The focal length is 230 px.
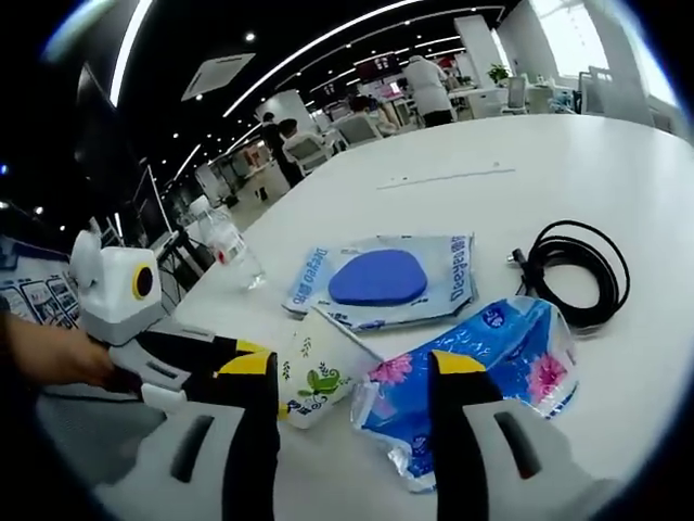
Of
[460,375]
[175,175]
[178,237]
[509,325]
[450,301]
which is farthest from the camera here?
[175,175]

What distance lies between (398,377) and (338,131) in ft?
8.37

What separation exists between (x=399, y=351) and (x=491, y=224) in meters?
0.19

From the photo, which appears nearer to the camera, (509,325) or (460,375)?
(460,375)

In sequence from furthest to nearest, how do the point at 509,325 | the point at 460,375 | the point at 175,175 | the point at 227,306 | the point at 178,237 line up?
1. the point at 175,175
2. the point at 178,237
3. the point at 227,306
4. the point at 509,325
5. the point at 460,375

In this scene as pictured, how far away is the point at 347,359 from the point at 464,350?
0.08 meters

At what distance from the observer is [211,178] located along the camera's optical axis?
4.82 meters

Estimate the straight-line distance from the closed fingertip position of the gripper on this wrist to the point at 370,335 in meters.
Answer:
0.08

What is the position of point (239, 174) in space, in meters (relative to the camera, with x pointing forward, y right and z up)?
(4.997, -2.817, 2.042)

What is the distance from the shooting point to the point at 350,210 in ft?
1.48

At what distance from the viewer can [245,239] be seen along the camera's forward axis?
630 mm

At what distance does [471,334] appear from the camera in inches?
4.97

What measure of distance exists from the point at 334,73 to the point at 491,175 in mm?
6141

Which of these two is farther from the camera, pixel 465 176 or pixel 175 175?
pixel 175 175

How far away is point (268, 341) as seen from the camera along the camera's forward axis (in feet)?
0.83

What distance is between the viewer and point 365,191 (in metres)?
0.50

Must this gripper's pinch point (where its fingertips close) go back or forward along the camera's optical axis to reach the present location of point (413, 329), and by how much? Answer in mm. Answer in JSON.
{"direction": "forward", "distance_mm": 62}

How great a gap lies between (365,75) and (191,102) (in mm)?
3345

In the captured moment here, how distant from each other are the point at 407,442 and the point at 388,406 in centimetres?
2.7

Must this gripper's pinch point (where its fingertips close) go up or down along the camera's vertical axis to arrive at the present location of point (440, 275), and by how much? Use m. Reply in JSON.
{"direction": "up", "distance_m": 0.036}

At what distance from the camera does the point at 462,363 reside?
0.08m

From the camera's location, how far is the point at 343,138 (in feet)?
7.55

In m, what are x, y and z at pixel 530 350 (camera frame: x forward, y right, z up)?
(0.100, 0.110, -0.058)

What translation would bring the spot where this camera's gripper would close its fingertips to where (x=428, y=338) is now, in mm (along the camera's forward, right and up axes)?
(48, 53, -14)

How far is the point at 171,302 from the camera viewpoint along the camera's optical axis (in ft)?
4.12

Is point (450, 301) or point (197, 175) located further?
point (197, 175)

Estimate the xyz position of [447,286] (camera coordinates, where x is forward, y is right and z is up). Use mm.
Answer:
(198, 88, -28)
